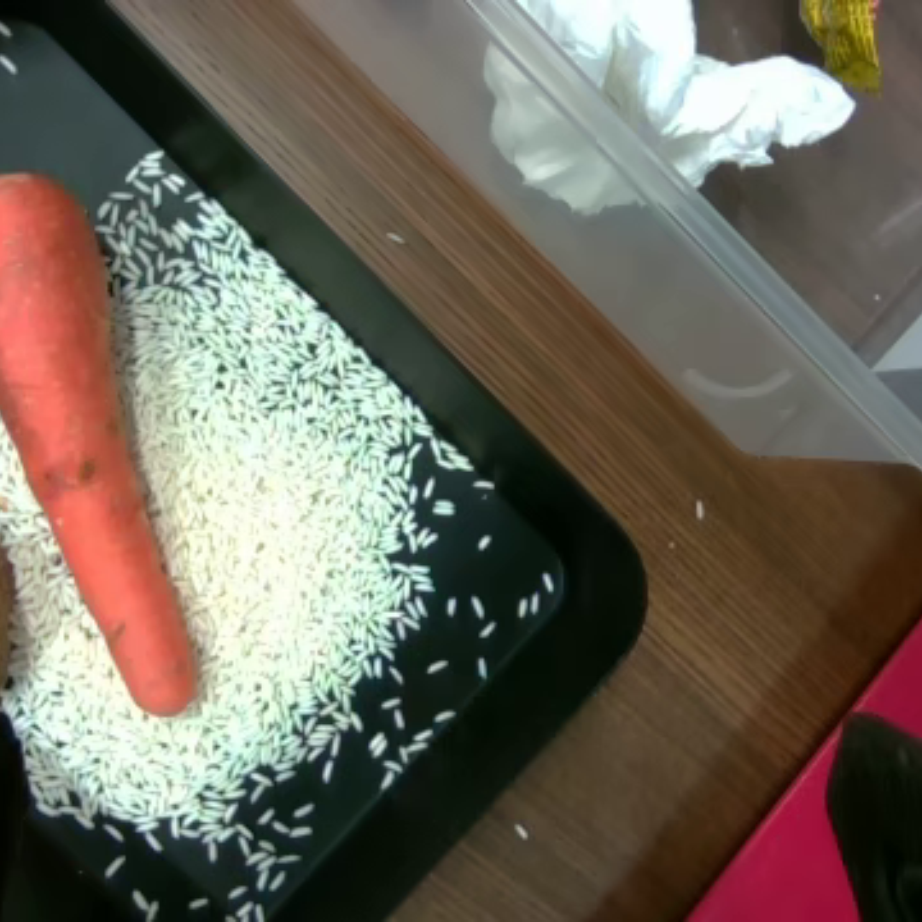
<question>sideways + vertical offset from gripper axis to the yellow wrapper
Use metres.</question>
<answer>right by 0.130; up by 0.076</answer>
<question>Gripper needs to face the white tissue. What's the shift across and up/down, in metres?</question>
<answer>right by 0.081; up by 0.059</answer>
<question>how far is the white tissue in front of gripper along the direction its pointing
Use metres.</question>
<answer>0.188</answer>
